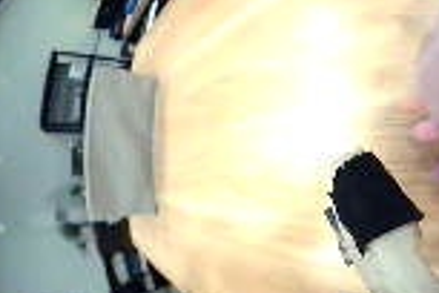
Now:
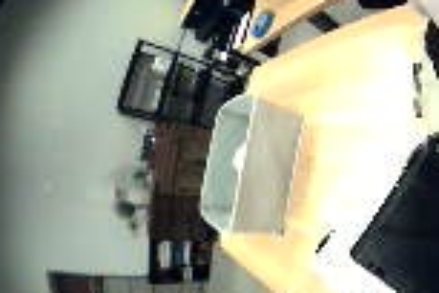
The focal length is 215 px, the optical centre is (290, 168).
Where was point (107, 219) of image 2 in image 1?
[55, 243]
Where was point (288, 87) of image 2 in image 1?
[152, 53]
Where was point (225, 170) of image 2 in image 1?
[104, 157]
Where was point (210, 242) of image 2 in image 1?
hidden
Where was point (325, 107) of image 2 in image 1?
[171, 59]
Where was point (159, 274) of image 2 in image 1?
[119, 289]
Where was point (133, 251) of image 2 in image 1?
[88, 271]
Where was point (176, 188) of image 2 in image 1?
hidden
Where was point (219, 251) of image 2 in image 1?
hidden
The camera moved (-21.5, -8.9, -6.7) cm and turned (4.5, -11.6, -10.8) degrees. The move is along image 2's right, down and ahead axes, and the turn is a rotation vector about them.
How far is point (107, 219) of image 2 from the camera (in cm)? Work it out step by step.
In image 1: (55, 243)
Lens distortion: too large to triangulate
Estimated depth ≈ 201.0 cm
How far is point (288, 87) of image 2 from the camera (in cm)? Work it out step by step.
In image 1: (152, 53)
Lens distortion: too large to triangulate
Estimated depth ≈ 66.9 cm
